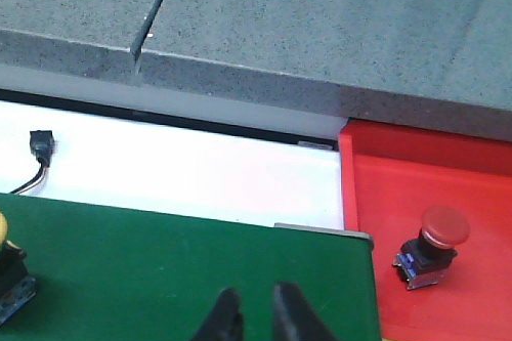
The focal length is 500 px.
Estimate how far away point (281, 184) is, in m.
0.513
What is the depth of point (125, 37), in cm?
48.9
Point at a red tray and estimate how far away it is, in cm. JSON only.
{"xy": [509, 298], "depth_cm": 45.0}
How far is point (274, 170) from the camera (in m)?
0.526
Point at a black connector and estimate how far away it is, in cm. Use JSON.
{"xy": [43, 144], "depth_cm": 48.7}
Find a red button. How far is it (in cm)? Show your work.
Pixel: (445, 226)
Edge pixels: (422, 226), (469, 226)
Apparent span = 469 - 422 = 47 px
True span ≈ 3.6 cm
Depth = focal length × true span / apparent span = 500 × 3.6 / 47 = 38.3 cm
